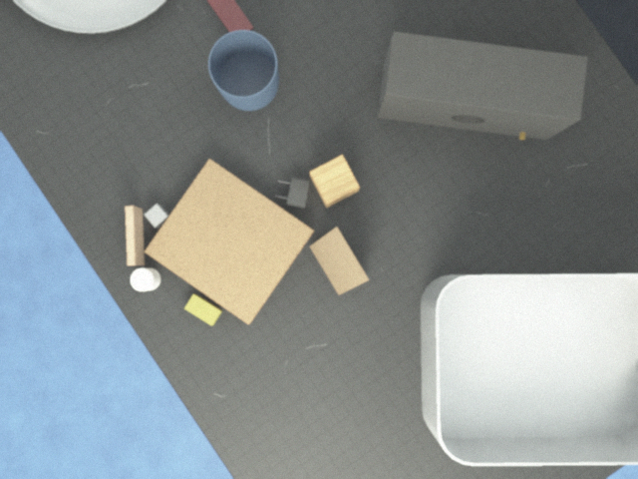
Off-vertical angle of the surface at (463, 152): 90°
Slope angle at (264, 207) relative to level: 0°
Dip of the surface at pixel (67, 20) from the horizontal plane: 23°
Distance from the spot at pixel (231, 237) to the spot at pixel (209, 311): 9 cm
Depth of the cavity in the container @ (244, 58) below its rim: 7 cm
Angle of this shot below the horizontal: 87°
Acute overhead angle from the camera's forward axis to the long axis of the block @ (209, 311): 54°
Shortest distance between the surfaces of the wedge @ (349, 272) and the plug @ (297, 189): 4 cm
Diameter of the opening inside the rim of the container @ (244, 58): 8 cm
